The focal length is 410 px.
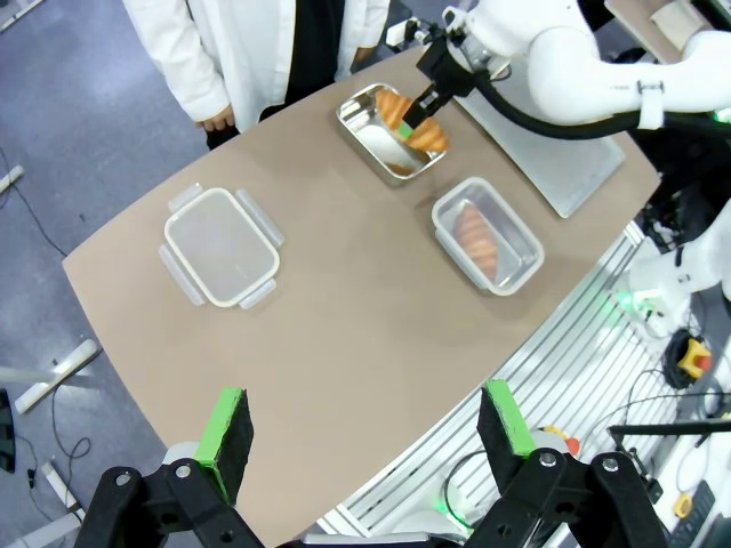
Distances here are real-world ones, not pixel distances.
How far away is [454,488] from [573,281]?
0.444 m

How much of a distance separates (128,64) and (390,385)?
6.542ft

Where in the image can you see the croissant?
(425, 134)

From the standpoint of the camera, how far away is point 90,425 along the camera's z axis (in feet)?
4.031

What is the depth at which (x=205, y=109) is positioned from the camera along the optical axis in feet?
2.185

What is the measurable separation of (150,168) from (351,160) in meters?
1.186

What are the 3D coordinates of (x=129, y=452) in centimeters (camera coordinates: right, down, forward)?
(-80.4, 60.3, 123.6)

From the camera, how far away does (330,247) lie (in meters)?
0.662

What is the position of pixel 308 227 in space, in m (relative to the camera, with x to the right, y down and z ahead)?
(-0.077, -0.089, 0.664)

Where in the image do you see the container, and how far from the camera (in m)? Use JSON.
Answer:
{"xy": [368, 128], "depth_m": 0.716}

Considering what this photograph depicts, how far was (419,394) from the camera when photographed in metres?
0.630

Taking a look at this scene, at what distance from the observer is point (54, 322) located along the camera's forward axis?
128.3 centimetres

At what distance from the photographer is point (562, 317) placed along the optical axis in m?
0.756

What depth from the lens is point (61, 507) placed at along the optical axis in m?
1.096

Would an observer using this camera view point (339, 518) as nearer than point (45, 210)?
Yes

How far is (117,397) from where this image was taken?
1.283 m

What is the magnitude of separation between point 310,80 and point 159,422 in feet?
2.195

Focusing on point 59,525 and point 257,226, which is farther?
point 59,525

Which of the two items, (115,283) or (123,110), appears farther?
(123,110)
